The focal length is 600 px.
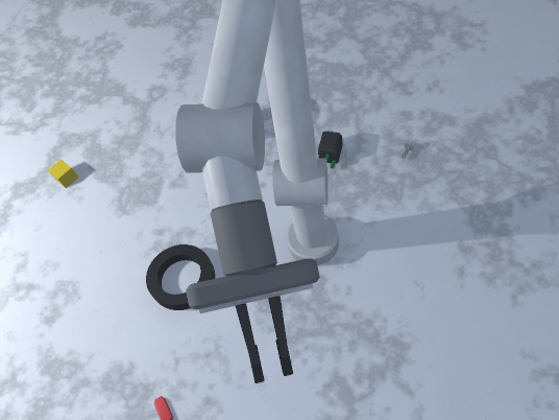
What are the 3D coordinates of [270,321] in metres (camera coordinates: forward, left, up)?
(1.002, 0.015, -0.188)

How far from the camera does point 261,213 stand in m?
0.600

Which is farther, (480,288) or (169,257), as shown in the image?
(169,257)

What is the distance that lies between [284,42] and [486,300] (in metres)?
0.548

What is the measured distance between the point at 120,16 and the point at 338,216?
29.50 inches

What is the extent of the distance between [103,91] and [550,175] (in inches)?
36.61

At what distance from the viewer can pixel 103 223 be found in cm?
115.2

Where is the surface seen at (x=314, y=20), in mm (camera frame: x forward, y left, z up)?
(1353, -79, 423)

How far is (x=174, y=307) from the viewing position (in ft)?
3.368

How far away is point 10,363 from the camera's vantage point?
1033 mm

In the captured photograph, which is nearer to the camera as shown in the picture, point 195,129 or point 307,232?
point 195,129

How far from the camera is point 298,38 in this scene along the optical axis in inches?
28.07

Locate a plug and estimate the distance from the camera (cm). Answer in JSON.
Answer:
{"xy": [164, 412], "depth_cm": 94.2}

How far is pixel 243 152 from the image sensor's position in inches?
23.13

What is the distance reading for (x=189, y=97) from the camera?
1.285 meters

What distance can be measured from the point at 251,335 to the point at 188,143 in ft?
0.653

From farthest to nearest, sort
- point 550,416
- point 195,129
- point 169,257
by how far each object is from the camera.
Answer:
point 169,257
point 550,416
point 195,129

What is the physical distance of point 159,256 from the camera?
107.0cm

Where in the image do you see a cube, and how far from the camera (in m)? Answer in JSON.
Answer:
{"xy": [63, 173], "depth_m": 1.183}
